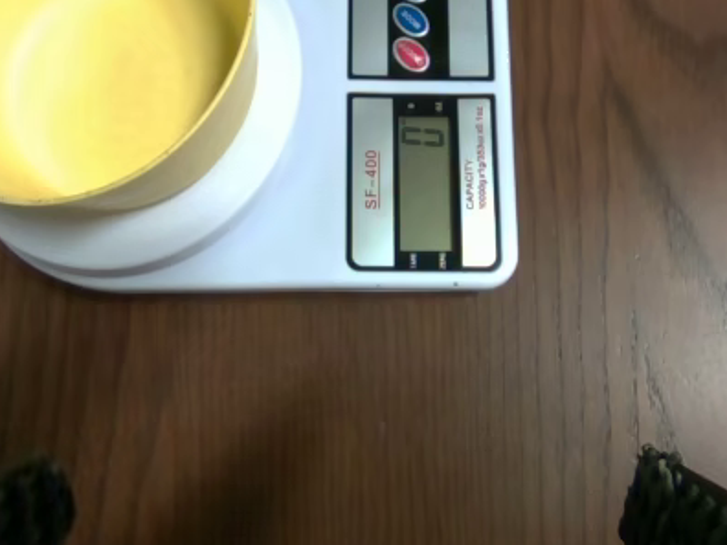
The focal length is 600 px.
Query: Give the depth of the scale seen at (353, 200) relative to the camera.
Result: 218 mm
Query: How far forward along the approach axis does the pale yellow bowl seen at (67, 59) sit relative to the gripper's fingertips?
Result: 161 mm
Query: What's the planar correction from the current tool axis to the scale?
Result: right: 1 mm and up: 3 mm
